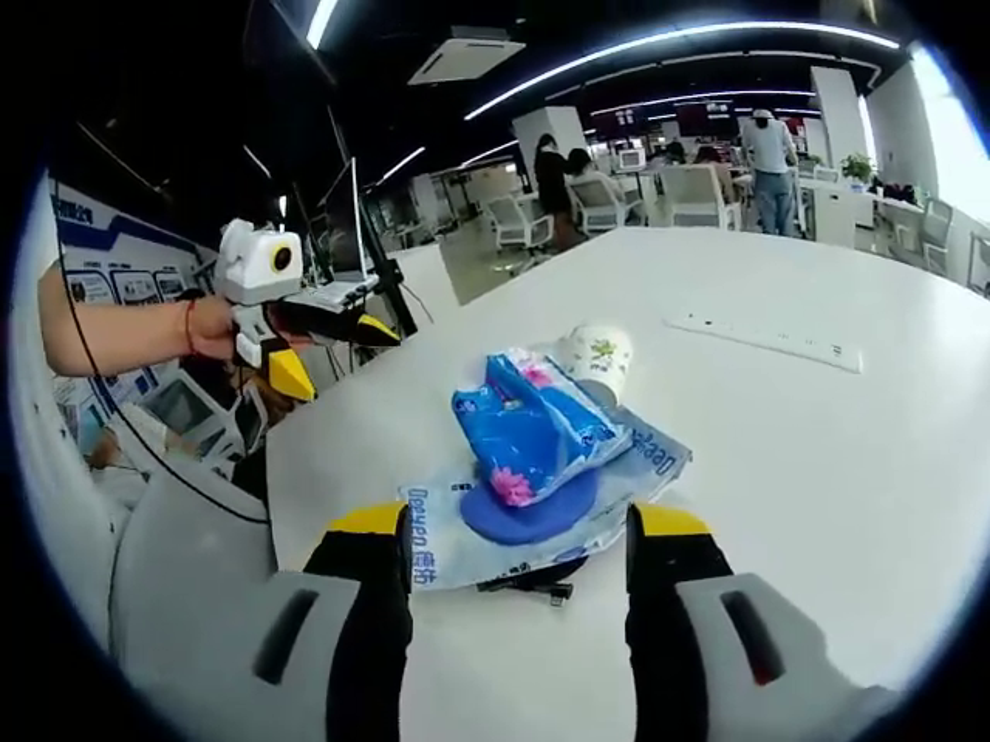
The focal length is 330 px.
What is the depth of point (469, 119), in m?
4.470
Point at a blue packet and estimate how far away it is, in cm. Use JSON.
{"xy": [534, 428], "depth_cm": 23.9}
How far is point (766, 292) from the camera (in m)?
0.409
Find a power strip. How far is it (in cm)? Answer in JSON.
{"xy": [768, 340], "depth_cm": 31.7}
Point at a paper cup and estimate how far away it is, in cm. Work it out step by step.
Position in the image: (596, 351)
Edge pixels: (562, 354), (627, 371)
Apparent span = √((627 − 562)² + (371 − 354)²) = 67 px
True span ≈ 6.7 cm
Distance from the camera = focal length × true span ÷ apparent span = 330 × 6.7 ÷ 67 = 33.0 cm
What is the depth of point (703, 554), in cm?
6.0
